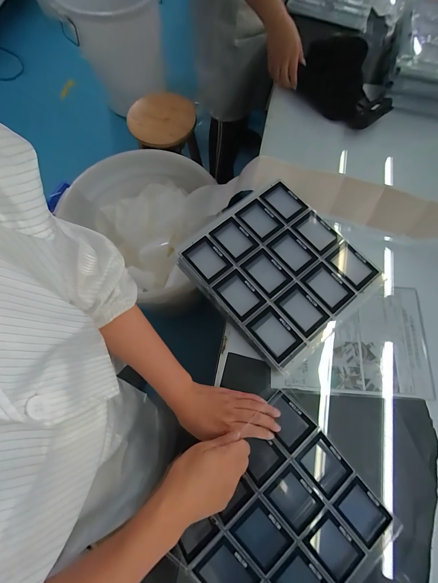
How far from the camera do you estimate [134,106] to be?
1.167 metres

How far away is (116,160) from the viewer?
3.102 ft

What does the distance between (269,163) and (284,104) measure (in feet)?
0.845

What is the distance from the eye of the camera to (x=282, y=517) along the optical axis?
40.8cm

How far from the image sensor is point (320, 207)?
61.2cm

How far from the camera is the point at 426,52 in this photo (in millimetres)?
647

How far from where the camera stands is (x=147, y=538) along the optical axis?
27.5 cm

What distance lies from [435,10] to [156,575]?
1676 millimetres

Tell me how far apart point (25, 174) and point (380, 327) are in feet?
1.915

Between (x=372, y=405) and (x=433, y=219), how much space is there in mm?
381

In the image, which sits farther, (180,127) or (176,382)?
(180,127)

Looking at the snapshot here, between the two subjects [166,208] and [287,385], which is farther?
[166,208]

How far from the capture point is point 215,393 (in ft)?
1.472

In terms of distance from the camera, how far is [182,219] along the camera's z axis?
931mm

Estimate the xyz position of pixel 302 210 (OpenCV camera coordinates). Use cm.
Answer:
(17.1, -16.6, 55.1)

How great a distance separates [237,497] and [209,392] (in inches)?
6.03

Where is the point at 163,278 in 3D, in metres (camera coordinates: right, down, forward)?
(-0.205, -0.050, 0.994)

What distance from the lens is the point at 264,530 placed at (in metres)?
0.398

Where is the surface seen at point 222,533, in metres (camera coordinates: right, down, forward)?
(0.005, 0.346, 0.385)

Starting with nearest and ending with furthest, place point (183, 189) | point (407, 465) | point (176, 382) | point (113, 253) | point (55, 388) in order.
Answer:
point (55, 388), point (113, 253), point (176, 382), point (407, 465), point (183, 189)

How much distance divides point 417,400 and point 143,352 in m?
0.494

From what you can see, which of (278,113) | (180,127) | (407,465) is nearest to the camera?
(407,465)

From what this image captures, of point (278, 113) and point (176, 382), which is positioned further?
point (278, 113)
